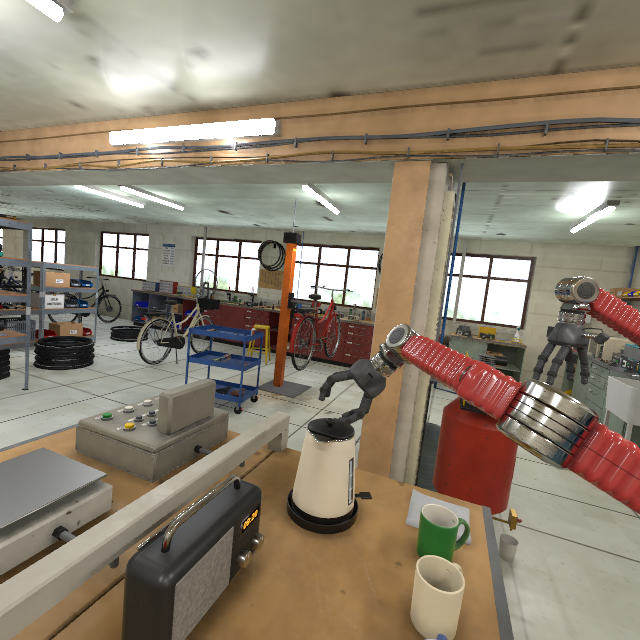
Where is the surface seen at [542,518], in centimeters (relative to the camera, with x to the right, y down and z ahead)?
(158.2, 141.2, 243.0)

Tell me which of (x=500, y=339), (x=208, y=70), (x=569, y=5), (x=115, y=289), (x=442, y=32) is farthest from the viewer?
(x=115, y=289)

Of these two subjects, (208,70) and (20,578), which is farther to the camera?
(208,70)

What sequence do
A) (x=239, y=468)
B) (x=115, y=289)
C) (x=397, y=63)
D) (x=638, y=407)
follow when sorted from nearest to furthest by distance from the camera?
(x=239, y=468) < (x=397, y=63) < (x=638, y=407) < (x=115, y=289)

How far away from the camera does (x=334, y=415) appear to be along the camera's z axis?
3.97m

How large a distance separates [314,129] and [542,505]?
314.1 centimetres

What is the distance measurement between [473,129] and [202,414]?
6.127 feet

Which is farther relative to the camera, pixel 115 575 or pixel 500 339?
pixel 500 339

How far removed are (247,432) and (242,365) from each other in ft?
8.88

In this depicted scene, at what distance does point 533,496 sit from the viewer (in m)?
2.70

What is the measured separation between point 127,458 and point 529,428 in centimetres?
96.1

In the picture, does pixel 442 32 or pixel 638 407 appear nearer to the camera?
pixel 442 32

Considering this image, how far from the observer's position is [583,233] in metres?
4.80

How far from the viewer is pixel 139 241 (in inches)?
366.81

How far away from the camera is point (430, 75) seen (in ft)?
5.78

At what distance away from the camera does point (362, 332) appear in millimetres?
6284

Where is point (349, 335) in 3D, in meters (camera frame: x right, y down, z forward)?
(0.551, 0.289, 6.377)

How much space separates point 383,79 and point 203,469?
80.24 inches

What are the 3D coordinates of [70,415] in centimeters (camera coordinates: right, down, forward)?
(-236.6, 90.6, 324.0)

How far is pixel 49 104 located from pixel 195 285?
5.47 m

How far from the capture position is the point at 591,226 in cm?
438.2

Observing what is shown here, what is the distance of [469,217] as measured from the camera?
459.8cm

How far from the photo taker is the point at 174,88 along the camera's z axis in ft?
7.07
